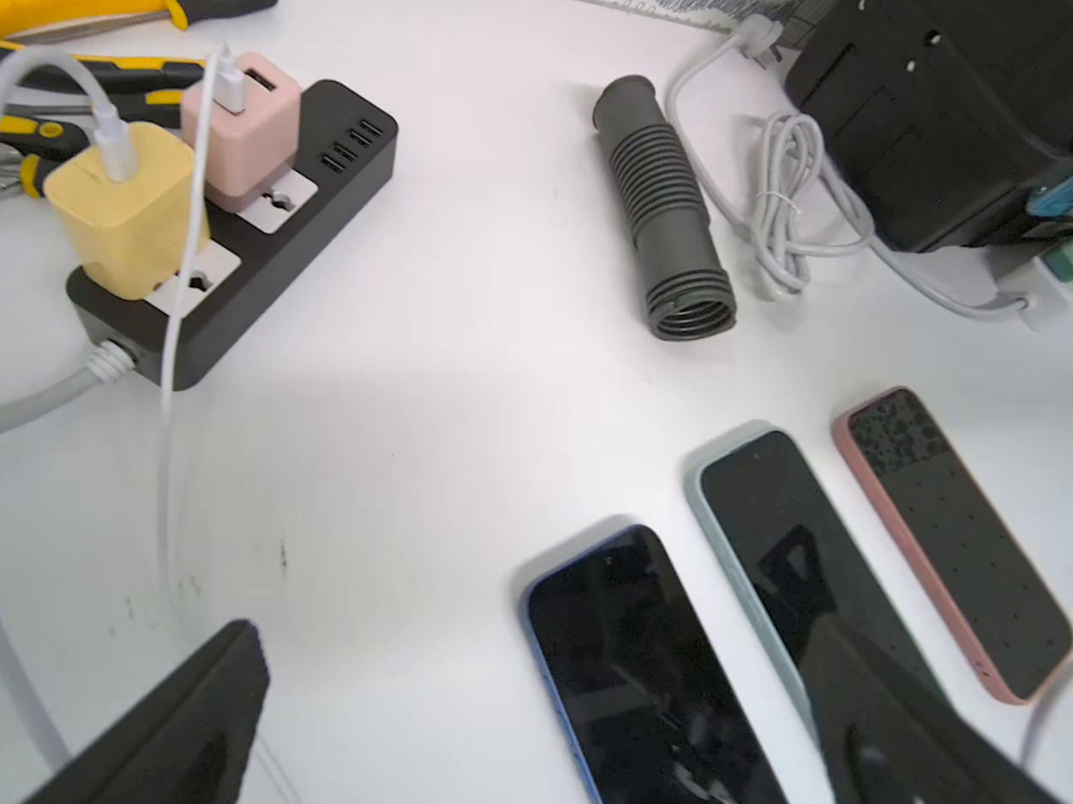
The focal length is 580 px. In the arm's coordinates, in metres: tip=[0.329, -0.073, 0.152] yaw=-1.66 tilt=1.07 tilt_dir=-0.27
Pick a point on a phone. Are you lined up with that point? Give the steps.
Phone: at (1002, 612)
Spot straight below the gripper: (415, 690)
Offset right in the picture ≈ 0.298 m
Offset up in the picture ≈ 0.033 m
Picture right, in the arm's axes = (cos(yaw), sin(yaw)) = (cos(-1.66), sin(-1.66)) = (-0.089, -0.996)
Picture up, in the arm's axes = (-sin(yaw), cos(yaw)) = (0.996, -0.089)
Move = offset right × picture right + offset up × picture up = 0.298 × (-0.089, -0.996) + 0.033 × (0.996, -0.089) = (0.006, -0.300) m
Target = tip + move = (0.329, -0.073) + (0.006, -0.300) = (0.335, -0.373) m
Length of the move = √(0.006² + (-0.300)²) = 0.300 m
Lined up (within 0.02 m)? 0.300 ≥ 0.02, so no
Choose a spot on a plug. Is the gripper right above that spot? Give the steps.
Plug: at (253, 134)
Spot straight below the gripper: (415, 690)
Offset right in the picture ≈ -0.088 m
Offset up in the picture ≈ 0.164 m
Picture right, in the arm's axes = (cos(yaw), sin(yaw)) = (cos(-1.66), sin(-1.66)) = (-0.089, -0.996)
Picture up, in the arm's axes = (-sin(yaw), cos(yaw)) = (0.996, -0.089)
Move = offset right × picture right + offset up × picture up = -0.088 × (-0.089, -0.996) + 0.164 × (0.996, -0.089) = (0.171, 0.073) m
Target = tip + move = (0.329, -0.073) + (0.171, 0.073) = (0.500, 0.000) m
Length of the move = √(0.171² + 0.073²) = 0.186 m
Lined up (within 0.02 m)? 0.186 ≥ 0.02, so no
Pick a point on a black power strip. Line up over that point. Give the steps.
Black power strip: at (350, 134)
Spot straight below the gripper: (415, 690)
Offset right in the picture ≈ -0.060 m
Offset up in the picture ≈ 0.223 m
Picture right, in the arm's axes = (cos(yaw), sin(yaw)) = (cos(-1.66), sin(-1.66)) = (-0.089, -0.996)
Picture up, in the arm's axes = (-sin(yaw), cos(yaw)) = (0.996, -0.089)
Move = offset right × picture right + offset up × picture up = -0.060 × (-0.089, -0.996) + 0.223 × (0.996, -0.089) = (0.227, 0.040) m
Target = tip + move = (0.329, -0.073) + (0.227, 0.040) = (0.556, -0.033) m
Length of the move = √(0.227² + 0.040²) = 0.230 m
Lined up before moving (within 0.02 m)? 0.230 ≥ 0.02, so no
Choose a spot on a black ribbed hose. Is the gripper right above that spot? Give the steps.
Black ribbed hose: at (687, 284)
Spot straight below the gripper: (415, 690)
Offset right in the picture ≈ 0.118 m
Offset up in the picture ≈ 0.170 m
Picture right, in the arm's axes = (cos(yaw), sin(yaw)) = (cos(-1.66), sin(-1.66)) = (-0.089, -0.996)
Picture up, in the arm's axes = (-sin(yaw), cos(yaw)) = (0.996, -0.089)
Move = offset right × picture right + offset up × picture up = 0.118 × (-0.089, -0.996) + 0.170 × (0.996, -0.089) = (0.159, -0.133) m
Target = tip + move = (0.329, -0.073) + (0.159, -0.133) = (0.488, -0.206) m
Length of the move = √(0.159² + (-0.133)²) = 0.207 m
Lined up (within 0.02 m)? 0.207 ≥ 0.02, so no
